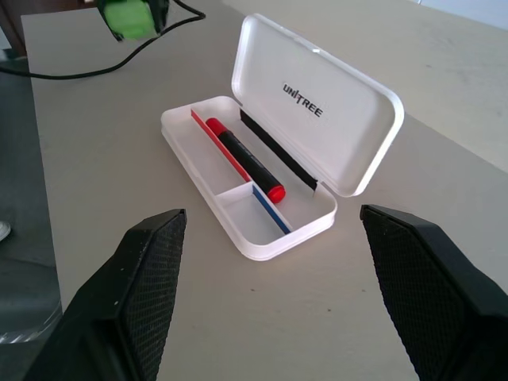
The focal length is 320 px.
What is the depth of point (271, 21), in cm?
28.1
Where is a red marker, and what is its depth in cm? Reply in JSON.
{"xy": [268, 184], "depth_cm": 25.8}
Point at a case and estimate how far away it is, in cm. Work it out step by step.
Pixel: (334, 119)
Endpoints: (212, 210), (341, 61)
Apparent span = √((341 − 212)² + (210 − 61)²) = 197 px
Real span ≈ 14.6 cm
Distance = focal length × real span ÷ apparent span = 320 × 14.6 ÷ 197 = 23.7 cm
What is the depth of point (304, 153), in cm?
28.2
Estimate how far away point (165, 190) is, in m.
0.276
